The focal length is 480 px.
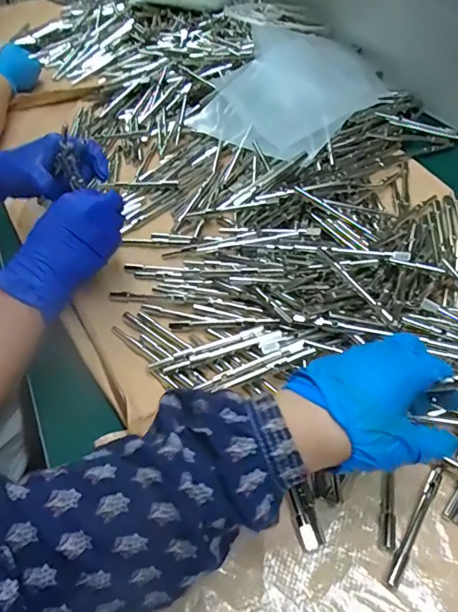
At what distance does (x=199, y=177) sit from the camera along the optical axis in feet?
2.096

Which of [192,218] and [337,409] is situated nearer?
[337,409]

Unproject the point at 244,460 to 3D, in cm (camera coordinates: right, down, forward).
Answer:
(0.9, 8.5, 26.5)

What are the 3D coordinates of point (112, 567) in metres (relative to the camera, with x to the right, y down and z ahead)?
(-0.063, 0.141, 0.258)

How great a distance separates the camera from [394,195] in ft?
1.912

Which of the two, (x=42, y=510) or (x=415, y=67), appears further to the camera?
(x=415, y=67)

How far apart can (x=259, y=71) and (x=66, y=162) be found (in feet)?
1.240

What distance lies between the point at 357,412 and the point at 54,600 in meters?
0.190

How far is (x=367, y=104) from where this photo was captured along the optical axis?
2.263 ft

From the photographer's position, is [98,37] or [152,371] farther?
[98,37]

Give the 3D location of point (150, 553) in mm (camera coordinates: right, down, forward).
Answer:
(-44, 136, 263)

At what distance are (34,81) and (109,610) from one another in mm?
901

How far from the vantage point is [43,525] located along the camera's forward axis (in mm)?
256

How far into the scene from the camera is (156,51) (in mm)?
874

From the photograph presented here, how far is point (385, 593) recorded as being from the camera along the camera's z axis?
1.018 feet

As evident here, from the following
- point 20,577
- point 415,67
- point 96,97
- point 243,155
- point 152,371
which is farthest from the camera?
point 96,97

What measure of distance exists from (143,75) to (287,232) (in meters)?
0.484

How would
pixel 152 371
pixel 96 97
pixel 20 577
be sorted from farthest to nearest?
pixel 96 97, pixel 152 371, pixel 20 577

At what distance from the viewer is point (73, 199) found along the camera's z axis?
18.25 inches

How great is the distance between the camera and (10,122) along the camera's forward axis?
2.673ft

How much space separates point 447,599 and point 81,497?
0.778ft

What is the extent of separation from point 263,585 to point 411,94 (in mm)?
694

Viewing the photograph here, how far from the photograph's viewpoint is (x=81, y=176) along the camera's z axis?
1.682ft
